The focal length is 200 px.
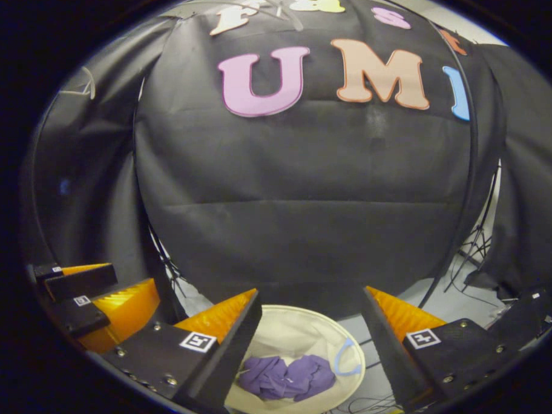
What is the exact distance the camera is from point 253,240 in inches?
24.13

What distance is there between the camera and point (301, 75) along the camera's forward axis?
455 millimetres

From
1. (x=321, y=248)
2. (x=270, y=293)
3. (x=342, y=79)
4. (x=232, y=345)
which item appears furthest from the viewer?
(x=270, y=293)

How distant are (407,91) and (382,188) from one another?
1.300ft

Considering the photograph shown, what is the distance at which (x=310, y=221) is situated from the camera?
23.06 inches

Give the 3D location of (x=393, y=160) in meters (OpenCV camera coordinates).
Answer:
(0.353, -0.167, 0.497)

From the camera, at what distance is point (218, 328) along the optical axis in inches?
3.33

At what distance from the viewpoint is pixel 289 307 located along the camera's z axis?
488mm

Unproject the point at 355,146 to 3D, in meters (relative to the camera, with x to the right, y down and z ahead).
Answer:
(0.225, -0.204, 0.506)

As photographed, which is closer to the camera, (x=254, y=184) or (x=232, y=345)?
(x=232, y=345)

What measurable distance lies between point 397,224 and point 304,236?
326mm

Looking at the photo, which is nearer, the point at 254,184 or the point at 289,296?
the point at 254,184

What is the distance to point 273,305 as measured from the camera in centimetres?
49.3

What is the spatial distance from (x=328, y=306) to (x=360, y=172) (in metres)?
0.674

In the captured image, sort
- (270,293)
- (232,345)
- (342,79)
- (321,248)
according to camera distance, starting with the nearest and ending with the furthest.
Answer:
(232,345), (342,79), (321,248), (270,293)

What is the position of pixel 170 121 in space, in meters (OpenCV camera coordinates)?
(-0.358, -0.310, 0.504)

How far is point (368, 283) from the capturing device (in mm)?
683

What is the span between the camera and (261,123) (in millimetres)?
520

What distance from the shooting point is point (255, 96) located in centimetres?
49.8

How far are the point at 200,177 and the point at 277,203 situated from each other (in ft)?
0.843

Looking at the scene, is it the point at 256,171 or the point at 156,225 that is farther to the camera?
the point at 156,225

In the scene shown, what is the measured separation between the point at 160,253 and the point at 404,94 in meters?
1.134

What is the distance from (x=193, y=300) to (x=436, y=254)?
1.289 metres
